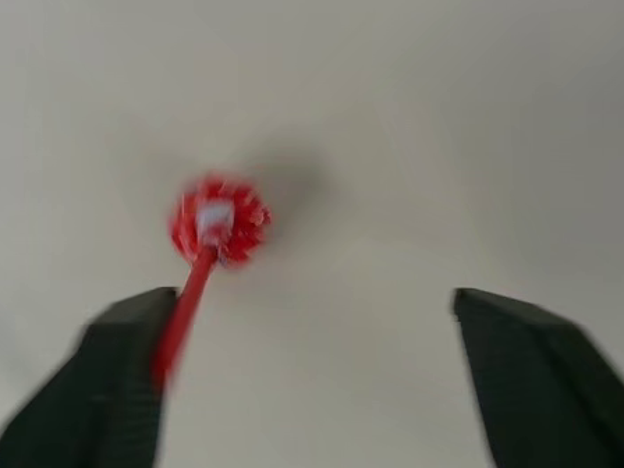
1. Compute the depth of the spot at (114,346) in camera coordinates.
7.3 cm.
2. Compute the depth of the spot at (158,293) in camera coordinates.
9.2 cm.
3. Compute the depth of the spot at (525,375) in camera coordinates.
7.6 cm.
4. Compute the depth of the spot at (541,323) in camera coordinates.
7.7 cm.
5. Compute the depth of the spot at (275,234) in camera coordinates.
14.6 cm.
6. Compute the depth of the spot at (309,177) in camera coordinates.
14.7 cm.
